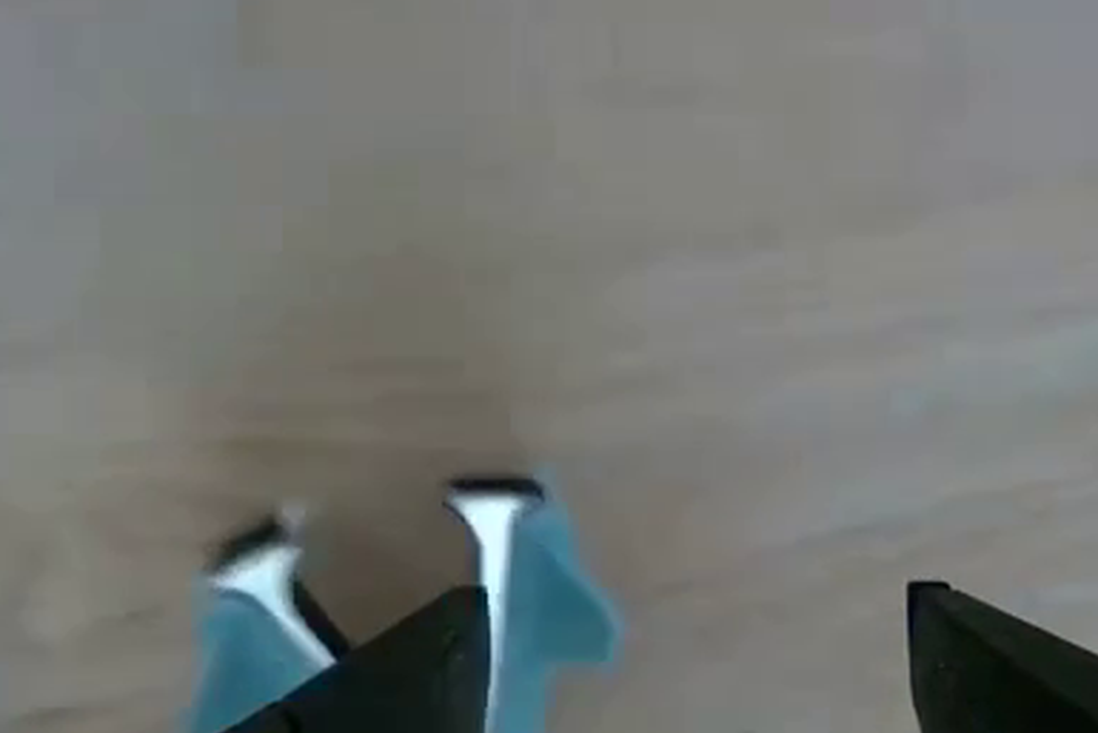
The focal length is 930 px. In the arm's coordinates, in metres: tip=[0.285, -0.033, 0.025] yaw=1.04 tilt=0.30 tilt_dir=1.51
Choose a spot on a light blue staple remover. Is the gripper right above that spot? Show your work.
Light blue staple remover: pixel (517, 617)
Going straight down, the gripper lands at: (621, 537)
Offset right in the picture ~ -0.016 m
Offset up in the picture ~ -0.010 m
Picture right, in the arm's axes = (cos(yaw), sin(yaw)) = (cos(1.04), sin(1.04)) = (0.506, 0.862)
Picture up, in the arm's axes = (-sin(yaw), cos(yaw)) = (-0.862, 0.506)
Move = offset right * picture right + offset up * picture up = -0.016 * (0.506, 0.862) + (-0.010) * (-0.862, 0.506) = (0.001, -0.019) m
Goal = tip + move = (0.285, -0.033) + (0.001, -0.019) = (0.286, -0.052) m
Distance to move = sqrt(0.001**2 + (-0.019)**2) = 0.019 m
Lined up (within 0.02 m)? 0.019 < 0.02, so yes
